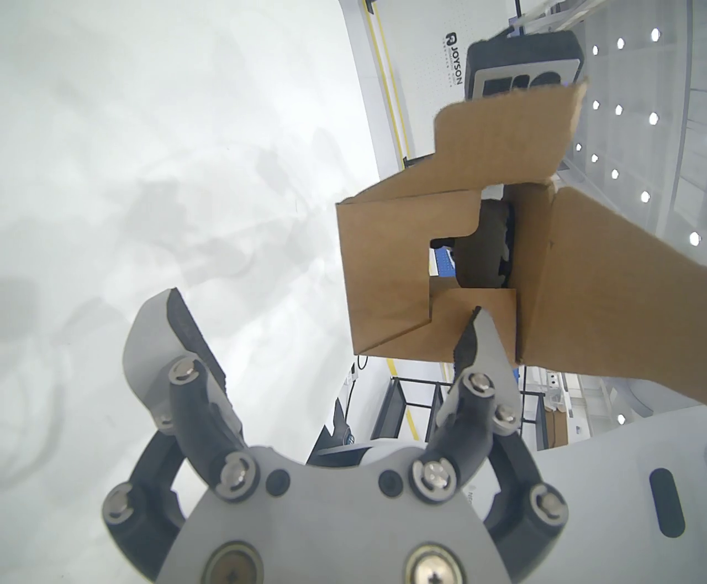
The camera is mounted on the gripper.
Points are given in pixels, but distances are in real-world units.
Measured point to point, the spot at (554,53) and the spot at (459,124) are 15.1 cm apart.
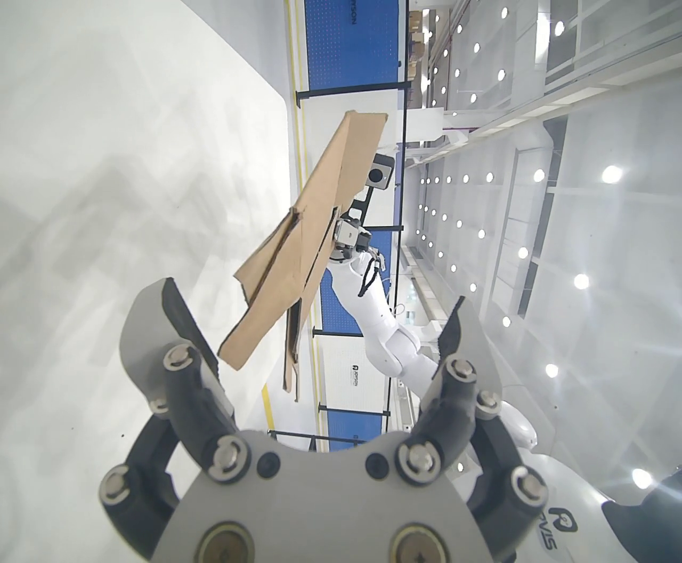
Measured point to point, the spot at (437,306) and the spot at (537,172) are 343.1 cm apart.
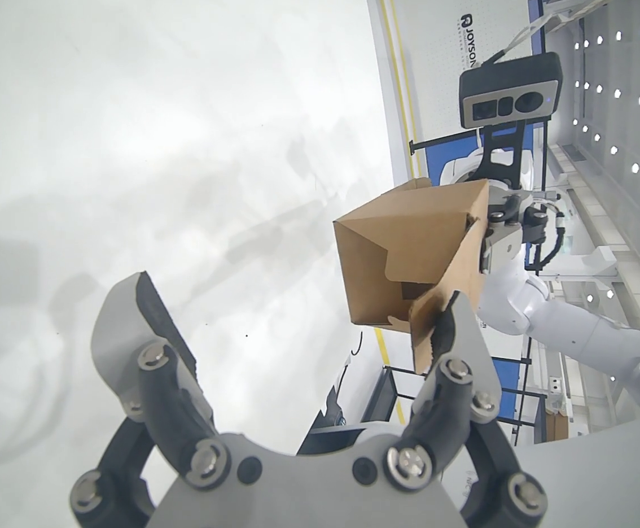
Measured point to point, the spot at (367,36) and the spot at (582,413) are 571.4 cm apart.
